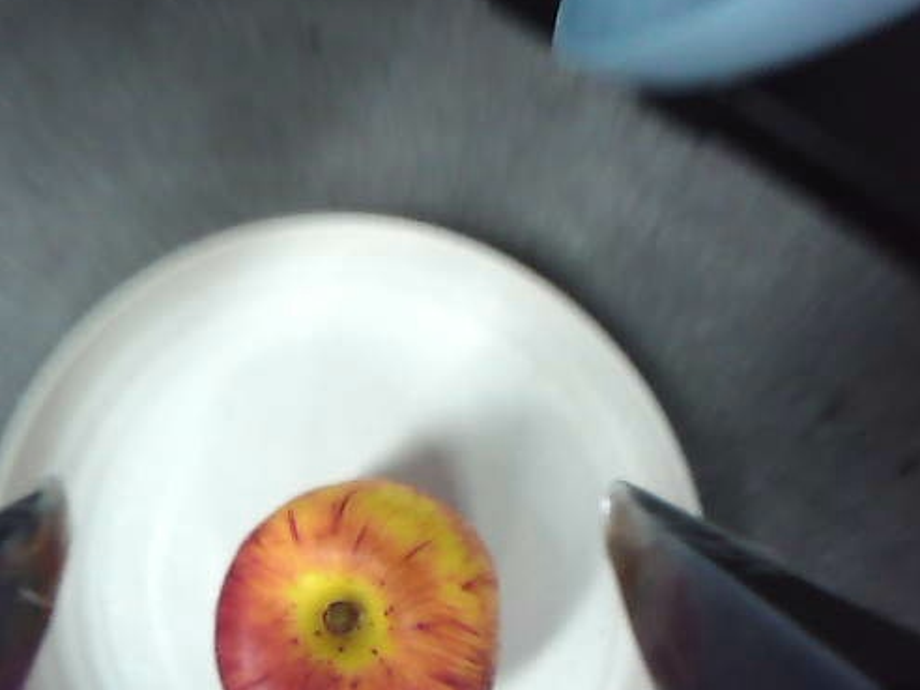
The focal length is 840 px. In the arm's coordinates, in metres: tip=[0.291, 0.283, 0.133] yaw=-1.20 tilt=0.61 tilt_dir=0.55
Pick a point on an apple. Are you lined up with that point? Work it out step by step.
Apple: pixel (358, 642)
Where the gripper would land if lowered straight down: (369, 517)
Offset right in the picture ≈ -0.002 m
Offset up in the picture ≈ -0.027 m
Picture right, in the arm's axes = (cos(yaw), sin(yaw)) = (cos(-1.20), sin(-1.20)) = (0.362, -0.932)
Picture up, in the arm's axes = (-sin(yaw), cos(yaw)) = (0.932, 0.362)
Move = offset right × picture right + offset up × picture up = -0.002 × (0.362, -0.932) + (-0.027) × (0.932, 0.362) = (-0.026, -0.008) m
New position = tip + move = (0.291, 0.283) + (-0.026, -0.008) = (0.265, 0.275) m
Length of the move = √((-0.026)² + (-0.008)²) = 0.027 m
Lined up (within 0.02 m)? 0.027 ≥ 0.02, so no
